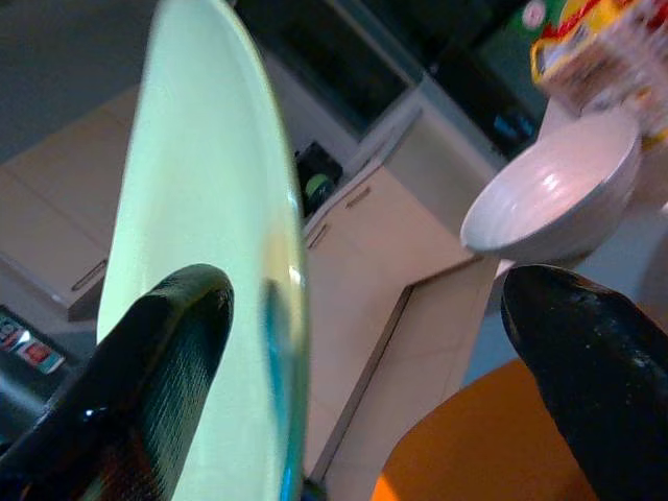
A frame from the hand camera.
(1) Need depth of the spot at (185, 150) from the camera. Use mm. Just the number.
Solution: 175
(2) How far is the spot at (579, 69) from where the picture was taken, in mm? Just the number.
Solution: 371
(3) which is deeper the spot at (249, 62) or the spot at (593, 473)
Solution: spot at (249, 62)
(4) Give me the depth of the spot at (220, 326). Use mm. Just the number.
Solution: 91
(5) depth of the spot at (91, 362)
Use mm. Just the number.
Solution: 63
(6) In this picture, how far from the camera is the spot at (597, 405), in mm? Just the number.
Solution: 69
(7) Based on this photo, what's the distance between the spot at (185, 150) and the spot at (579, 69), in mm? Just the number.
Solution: 365
